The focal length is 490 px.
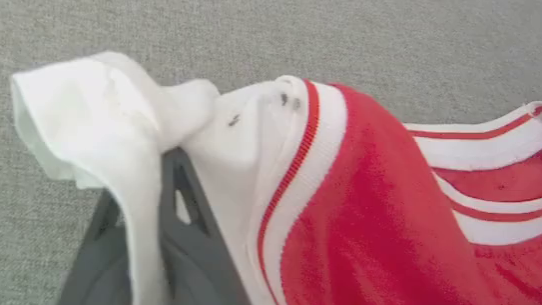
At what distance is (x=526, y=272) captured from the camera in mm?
227

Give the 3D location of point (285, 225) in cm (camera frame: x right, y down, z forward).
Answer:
(0.3, 2.1, 14.9)

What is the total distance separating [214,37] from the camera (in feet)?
0.719

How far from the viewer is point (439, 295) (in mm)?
173

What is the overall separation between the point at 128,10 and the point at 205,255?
16.1cm

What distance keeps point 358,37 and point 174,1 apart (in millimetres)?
102

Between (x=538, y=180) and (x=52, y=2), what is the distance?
237 mm

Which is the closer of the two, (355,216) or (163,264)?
(163,264)

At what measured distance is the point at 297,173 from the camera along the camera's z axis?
5.80 inches

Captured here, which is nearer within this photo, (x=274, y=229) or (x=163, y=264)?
(x=163, y=264)

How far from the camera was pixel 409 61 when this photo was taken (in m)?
0.275

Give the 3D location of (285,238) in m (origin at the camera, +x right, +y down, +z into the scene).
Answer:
(0.003, 0.025, 0.150)

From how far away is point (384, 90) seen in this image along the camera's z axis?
252 millimetres

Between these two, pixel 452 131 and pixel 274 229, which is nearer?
pixel 274 229

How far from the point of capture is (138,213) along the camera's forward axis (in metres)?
0.077

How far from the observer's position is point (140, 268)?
72 mm

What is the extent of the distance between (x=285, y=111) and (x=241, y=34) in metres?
0.093

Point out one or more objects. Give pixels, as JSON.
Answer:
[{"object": "white cloth", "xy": [92, 122]}]
